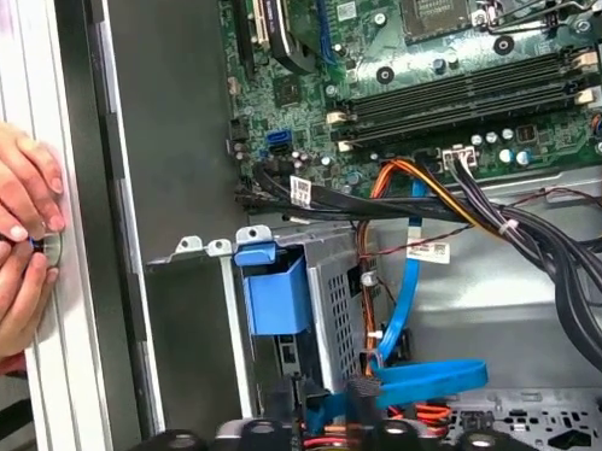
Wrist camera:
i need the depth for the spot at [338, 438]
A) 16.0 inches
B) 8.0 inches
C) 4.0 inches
B) 8.0 inches

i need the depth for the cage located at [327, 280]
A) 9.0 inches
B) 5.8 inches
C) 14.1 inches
A) 9.0 inches

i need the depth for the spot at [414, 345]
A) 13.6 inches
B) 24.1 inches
A) 13.6 inches

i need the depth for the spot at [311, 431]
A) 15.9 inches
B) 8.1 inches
B) 8.1 inches

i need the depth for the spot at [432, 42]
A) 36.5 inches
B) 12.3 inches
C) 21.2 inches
B) 12.3 inches

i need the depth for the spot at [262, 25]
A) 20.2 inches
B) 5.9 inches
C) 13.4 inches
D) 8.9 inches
C) 13.4 inches

